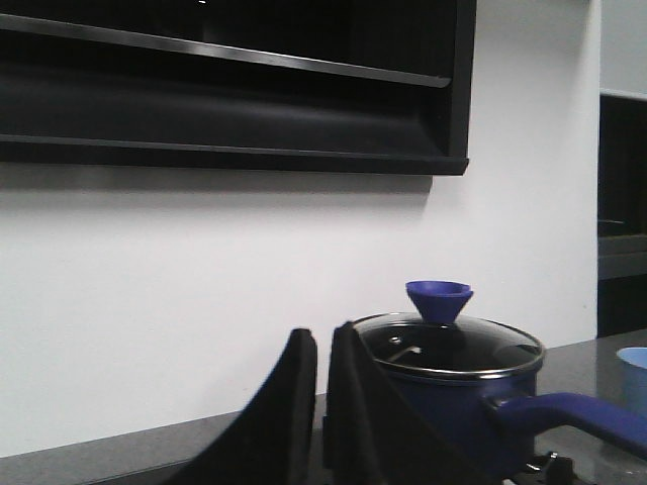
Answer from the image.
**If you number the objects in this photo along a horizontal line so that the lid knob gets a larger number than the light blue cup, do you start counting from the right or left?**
Right

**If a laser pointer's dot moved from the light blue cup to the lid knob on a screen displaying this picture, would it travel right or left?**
Left

